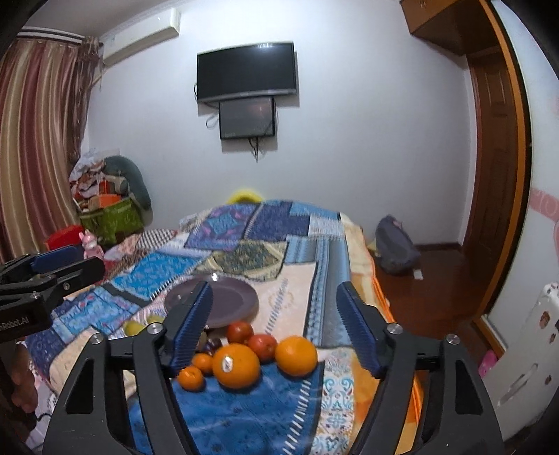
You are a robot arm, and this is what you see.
Input: Give me the direct distance from the backpack located at [396, 253] to the green bag located at [111, 217]. I need it in m. No need to be exact.
Output: 2.2 m.
Input: How far are point [426, 267] and point [210, 149] from each other? I need it in m. No need to be exact.
Output: 2.0 m.
Input: What's the camera's distance to point [416, 282]? I need it in m. No need to be exact.
Output: 1.3 m.
Input: Depth estimate for the backpack located at [396, 253], please. I need it in m. No need to be exact.
Output: 1.4 m.
Input: How much distance lies between point [264, 203] and point [330, 119], point to point? I need it in m. No need to be exact.
Output: 0.9 m.
Input: Need depth of the green bag located at [111, 217] from the camera. I need it in m. No need to be exact.
Output: 1.3 m.
Input: what depth is point [431, 233] at
I need it in m. No need to be exact.
Output: 1.6 m.
